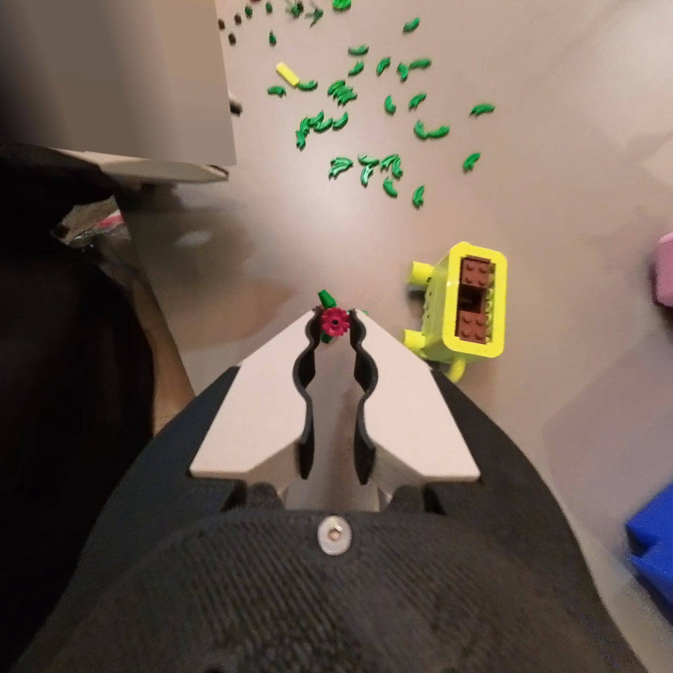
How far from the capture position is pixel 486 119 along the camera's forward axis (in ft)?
0.79

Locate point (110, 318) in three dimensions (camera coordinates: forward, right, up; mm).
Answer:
(215, -169, 13)

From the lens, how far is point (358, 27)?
0.922 feet

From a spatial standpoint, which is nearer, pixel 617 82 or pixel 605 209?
pixel 605 209

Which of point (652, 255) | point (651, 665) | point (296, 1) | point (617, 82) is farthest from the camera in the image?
point (296, 1)

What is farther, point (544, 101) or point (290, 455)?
point (544, 101)

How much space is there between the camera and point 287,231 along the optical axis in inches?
9.33

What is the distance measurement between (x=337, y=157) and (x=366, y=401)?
0.780 feet

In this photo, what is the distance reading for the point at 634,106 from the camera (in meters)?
0.23

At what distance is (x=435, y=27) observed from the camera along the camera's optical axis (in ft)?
0.88

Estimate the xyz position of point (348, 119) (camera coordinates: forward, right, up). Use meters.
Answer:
(0.256, 0.011, 0.193)

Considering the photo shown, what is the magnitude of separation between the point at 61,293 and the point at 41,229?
0.07 metres

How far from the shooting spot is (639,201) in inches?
8.15

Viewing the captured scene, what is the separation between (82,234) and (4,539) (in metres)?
0.25

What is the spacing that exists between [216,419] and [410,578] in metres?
0.06

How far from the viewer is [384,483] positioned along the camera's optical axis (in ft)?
0.24

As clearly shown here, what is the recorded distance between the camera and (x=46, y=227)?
21.5cm

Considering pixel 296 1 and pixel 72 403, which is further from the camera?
pixel 296 1

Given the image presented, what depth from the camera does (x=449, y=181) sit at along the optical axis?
0.23 metres

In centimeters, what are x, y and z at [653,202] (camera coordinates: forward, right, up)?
(20.6, 22.7, 9.6)

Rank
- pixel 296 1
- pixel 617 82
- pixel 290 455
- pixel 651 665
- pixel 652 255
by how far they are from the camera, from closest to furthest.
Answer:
pixel 290 455, pixel 651 665, pixel 652 255, pixel 617 82, pixel 296 1

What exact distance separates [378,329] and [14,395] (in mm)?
191

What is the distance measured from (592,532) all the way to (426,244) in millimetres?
207
